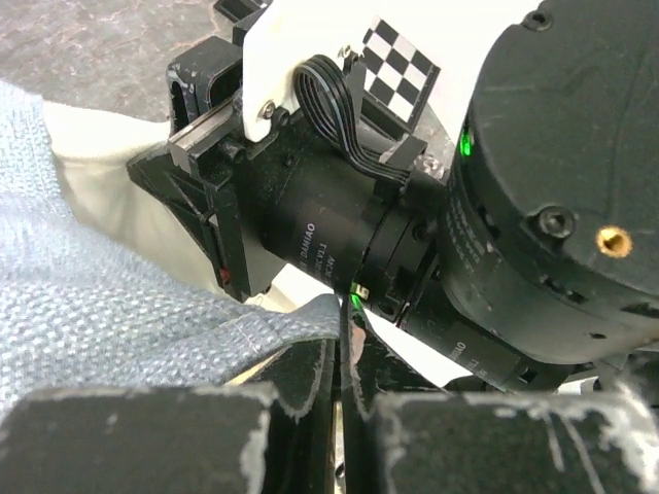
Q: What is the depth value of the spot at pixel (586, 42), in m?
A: 0.088 m
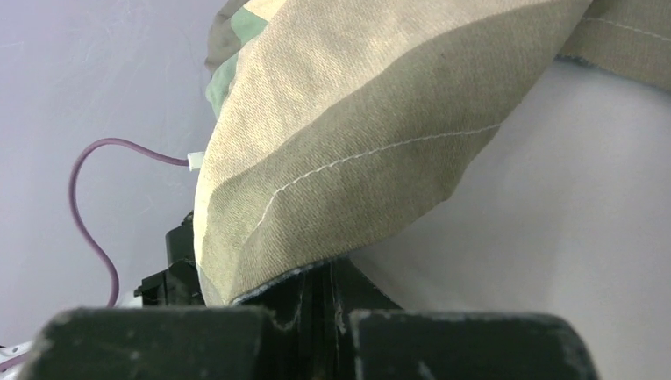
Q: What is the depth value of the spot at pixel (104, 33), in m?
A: 0.673 m
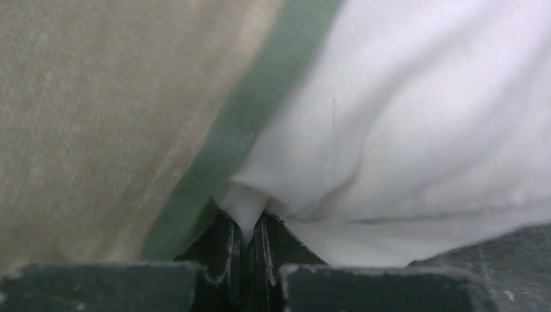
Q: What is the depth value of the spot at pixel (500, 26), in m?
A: 0.128 m
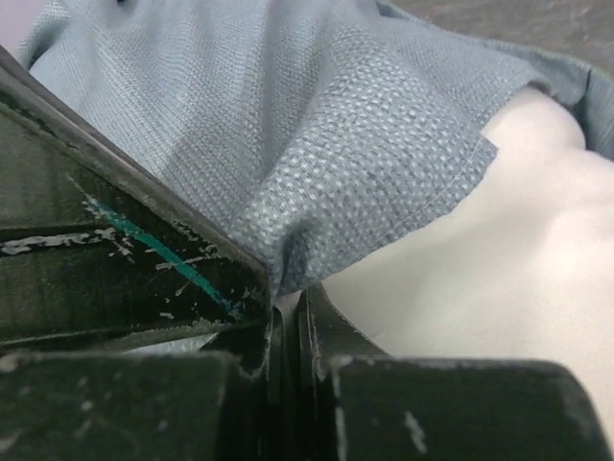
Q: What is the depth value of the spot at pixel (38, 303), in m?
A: 0.075 m
